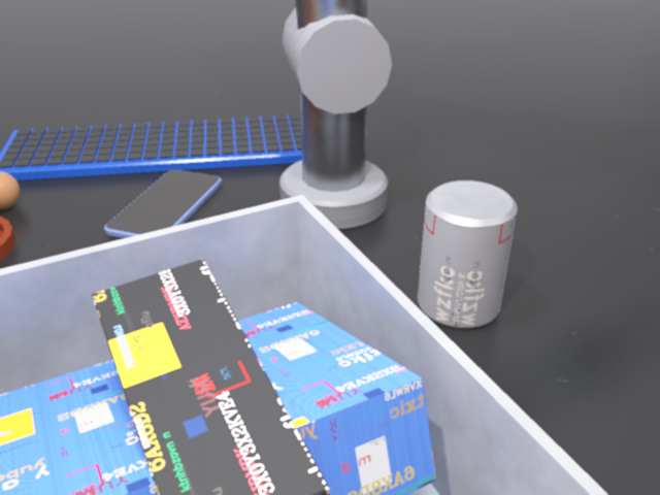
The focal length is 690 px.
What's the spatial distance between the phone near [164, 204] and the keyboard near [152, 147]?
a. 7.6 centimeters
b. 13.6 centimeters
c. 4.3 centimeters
b.
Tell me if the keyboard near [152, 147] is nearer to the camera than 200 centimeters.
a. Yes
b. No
a.
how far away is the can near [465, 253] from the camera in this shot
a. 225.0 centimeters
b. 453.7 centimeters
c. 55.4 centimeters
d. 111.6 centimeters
c.
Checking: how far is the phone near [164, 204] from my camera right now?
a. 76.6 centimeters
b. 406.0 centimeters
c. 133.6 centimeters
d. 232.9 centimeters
a.
